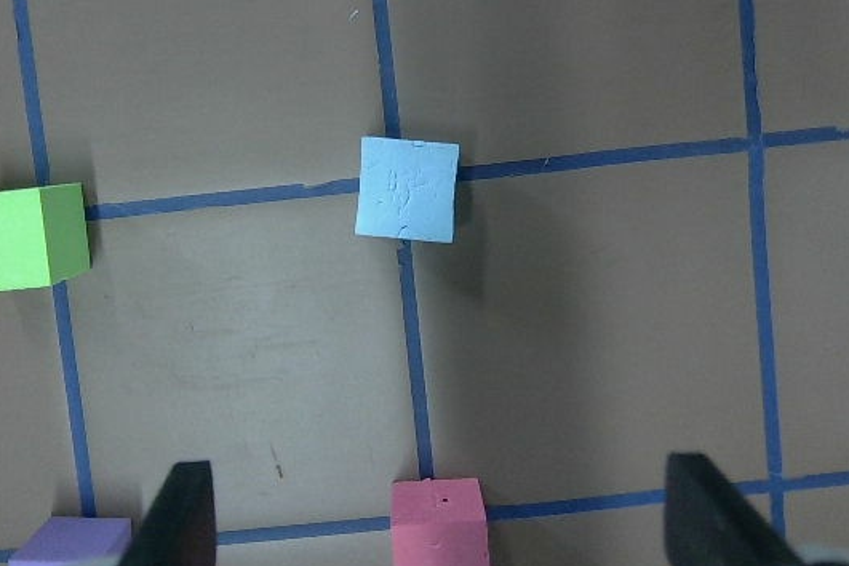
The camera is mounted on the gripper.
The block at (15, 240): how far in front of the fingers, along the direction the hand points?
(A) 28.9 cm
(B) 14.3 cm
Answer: (A)
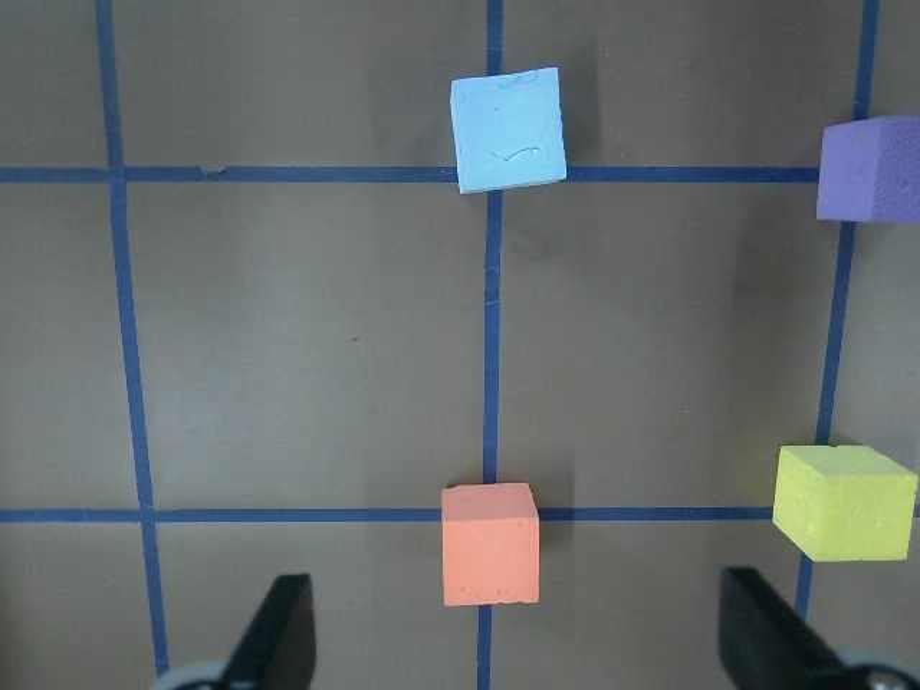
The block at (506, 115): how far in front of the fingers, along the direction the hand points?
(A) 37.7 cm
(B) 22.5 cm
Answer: (B)
